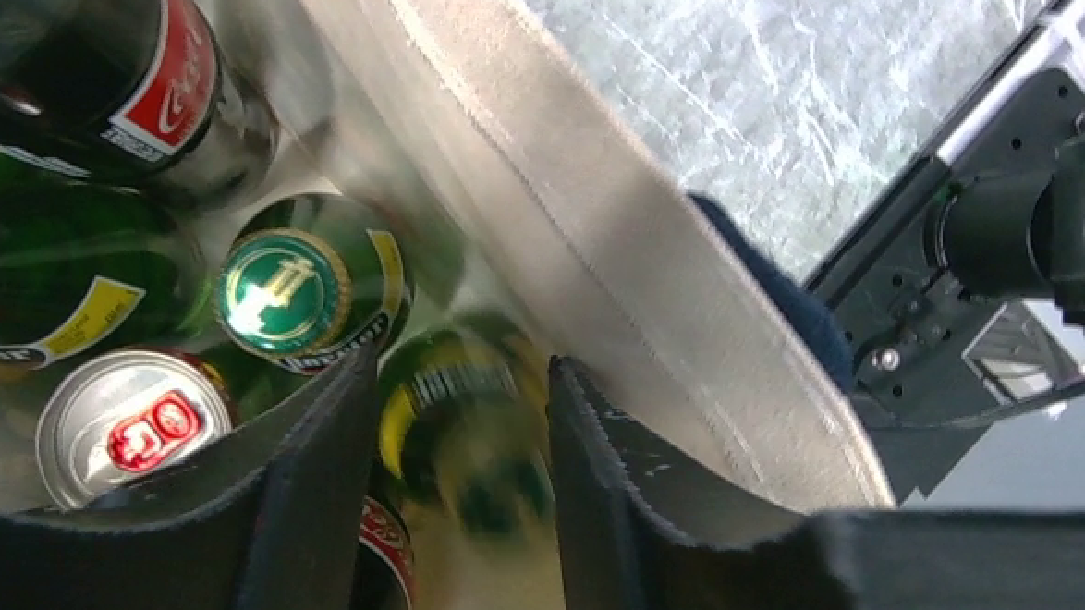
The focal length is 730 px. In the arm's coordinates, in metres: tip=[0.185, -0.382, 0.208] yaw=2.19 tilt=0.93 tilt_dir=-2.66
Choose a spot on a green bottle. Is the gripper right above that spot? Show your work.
Green bottle: at (32, 278)
Going straight down, the gripper lands at: (405, 333)
Error right in the image: about -0.110 m
Error up in the image: about 0.018 m
Image right, in the arm's axes = (cos(yaw), sin(yaw)) = (cos(2.19), sin(2.19)) = (-0.580, 0.814)
Image up, in the arm's axes = (-sin(yaw), cos(yaw)) = (-0.814, -0.580)
Move = error right * image right + error up * image up = -0.110 * (-0.580, 0.814) + 0.018 * (-0.814, -0.580) = (0.049, -0.100) m
Goal = tip + move = (0.185, -0.382) + (0.049, -0.100) = (0.234, -0.482) m
Distance to move = sqrt(0.049^2 + (-0.100)^2) = 0.111 m
Lined up (within 0.02 m)? 0.111 >= 0.02, so no
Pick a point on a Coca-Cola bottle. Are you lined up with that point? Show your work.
Coca-Cola bottle: at (56, 47)
Going straight down, the gripper lands at: (405, 333)
Error right in the image: about -0.080 m
Error up in the image: about 0.060 m
Image right, in the arm's axes = (cos(yaw), sin(yaw)) = (cos(2.19), sin(2.19)) = (-0.580, 0.814)
Image up, in the arm's axes = (-sin(yaw), cos(yaw)) = (-0.814, -0.580)
Move = error right * image right + error up * image up = -0.080 * (-0.580, 0.814) + 0.060 * (-0.814, -0.580) = (-0.002, -0.100) m
Goal = tip + move = (0.185, -0.382) + (-0.002, -0.100) = (0.183, -0.482) m
Distance to move = sqrt((-0.002)^2 + (-0.100)^2) = 0.100 m
Lined up (within 0.02 m)? 0.100 >= 0.02, so no
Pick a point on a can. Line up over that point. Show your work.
Can: at (130, 413)
Going straight down, the gripper lands at: (405, 333)
Error right in the image: about -0.083 m
Error up in the image: about -0.018 m
Image right, in the arm's axes = (cos(yaw), sin(yaw)) = (cos(2.19), sin(2.19)) = (-0.580, 0.814)
Image up, in the arm's axes = (-sin(yaw), cos(yaw)) = (-0.814, -0.580)
Move = error right * image right + error up * image up = -0.083 * (-0.580, 0.814) + (-0.018) * (-0.814, -0.580) = (0.063, -0.057) m
Goal = tip + move = (0.185, -0.382) + (0.063, -0.057) = (0.248, -0.439) m
Distance to move = sqrt(0.063^2 + (-0.057)^2) = 0.085 m
Lined up to begin with (within 0.02 m)? 0.085 >= 0.02, so no
